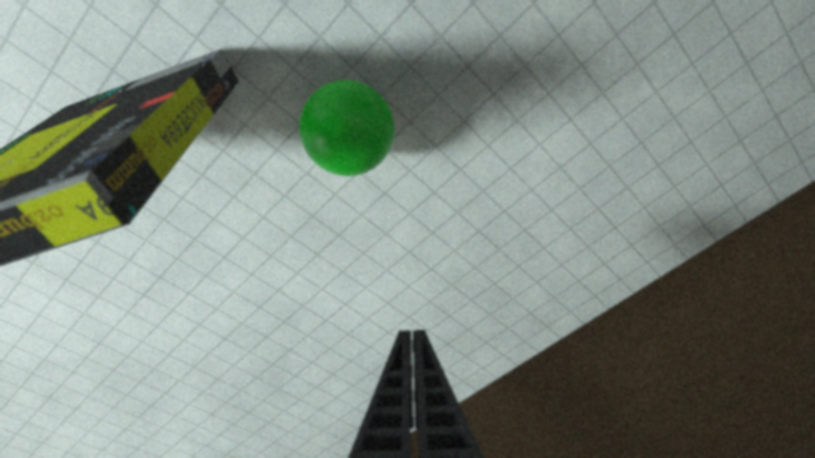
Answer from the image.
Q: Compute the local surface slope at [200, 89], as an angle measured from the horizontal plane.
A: 90°
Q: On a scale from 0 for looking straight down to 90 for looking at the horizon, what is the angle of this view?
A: 35°
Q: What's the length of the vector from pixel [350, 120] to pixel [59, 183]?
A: 3 inches
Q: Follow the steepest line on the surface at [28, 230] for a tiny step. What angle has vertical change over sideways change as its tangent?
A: 0°
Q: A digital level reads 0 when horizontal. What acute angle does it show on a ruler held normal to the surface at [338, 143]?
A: 80°
